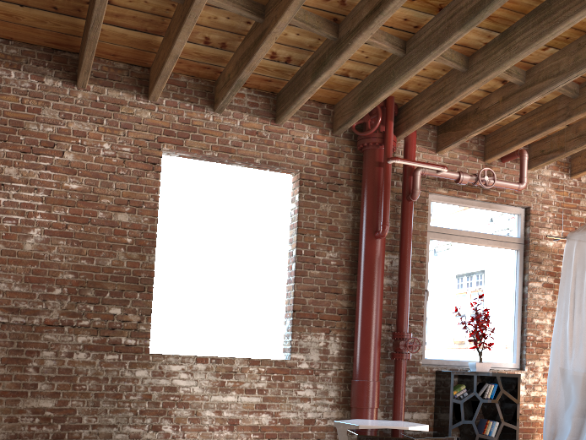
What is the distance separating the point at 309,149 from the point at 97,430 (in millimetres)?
3203

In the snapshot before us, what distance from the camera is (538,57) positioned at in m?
6.26

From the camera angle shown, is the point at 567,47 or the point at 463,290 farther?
the point at 463,290

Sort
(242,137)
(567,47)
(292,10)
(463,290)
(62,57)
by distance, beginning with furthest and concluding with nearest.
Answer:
(463,290) > (242,137) > (62,57) > (567,47) > (292,10)

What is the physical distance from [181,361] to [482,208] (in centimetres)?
362

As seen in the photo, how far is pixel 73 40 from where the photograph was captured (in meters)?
6.47

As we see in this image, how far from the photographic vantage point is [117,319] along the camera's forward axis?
643 cm

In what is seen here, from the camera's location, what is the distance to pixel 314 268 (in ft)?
23.4

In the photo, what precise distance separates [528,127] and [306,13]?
2758mm

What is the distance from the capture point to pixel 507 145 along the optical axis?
25.0 feet

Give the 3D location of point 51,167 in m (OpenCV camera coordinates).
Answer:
(-1.99, -0.41, 6.47)

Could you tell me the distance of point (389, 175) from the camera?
7.02m

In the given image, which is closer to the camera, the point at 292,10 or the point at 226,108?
the point at 292,10

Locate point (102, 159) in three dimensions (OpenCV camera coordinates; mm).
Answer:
(-1614, -500, 6624)

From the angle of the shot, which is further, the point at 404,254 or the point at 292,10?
the point at 404,254

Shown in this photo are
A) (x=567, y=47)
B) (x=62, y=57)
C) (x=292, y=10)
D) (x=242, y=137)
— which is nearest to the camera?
(x=292, y=10)

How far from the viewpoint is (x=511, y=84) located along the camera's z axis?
263 inches

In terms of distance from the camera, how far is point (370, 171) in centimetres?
719

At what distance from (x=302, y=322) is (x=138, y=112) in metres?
2.36

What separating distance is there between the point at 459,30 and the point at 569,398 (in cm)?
322

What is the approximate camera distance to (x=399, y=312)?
7109 millimetres

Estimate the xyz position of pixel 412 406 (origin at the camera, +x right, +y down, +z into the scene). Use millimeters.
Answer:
(1199, 1860, 7243)

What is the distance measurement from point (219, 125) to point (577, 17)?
326 cm
